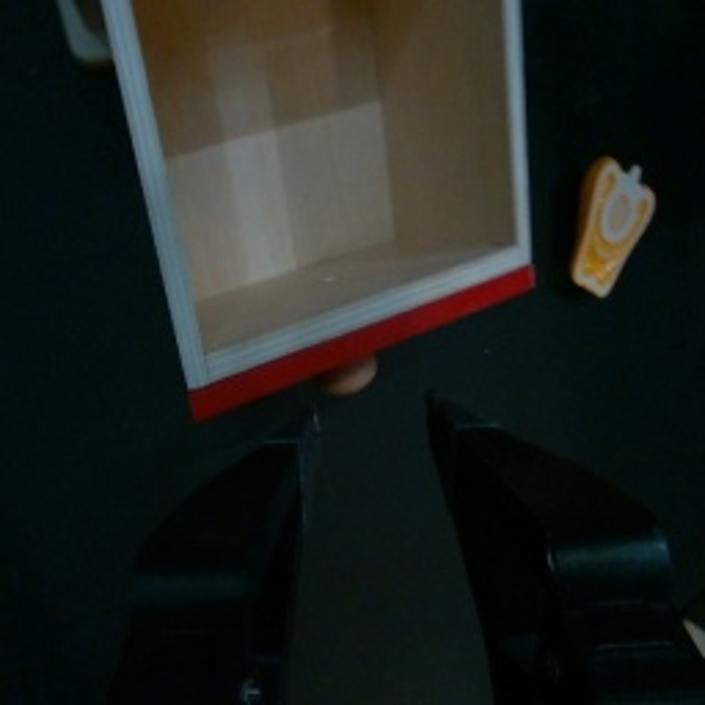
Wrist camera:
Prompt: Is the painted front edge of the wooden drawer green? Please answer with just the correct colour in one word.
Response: Red

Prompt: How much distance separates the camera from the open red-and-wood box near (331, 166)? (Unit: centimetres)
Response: 21.4 cm.

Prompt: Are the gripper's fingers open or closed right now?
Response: The gripper is open, with a gap between its two fingers.

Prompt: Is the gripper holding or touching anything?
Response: No, there is nothing between its fingers and it doesn't appear to be touching anything.

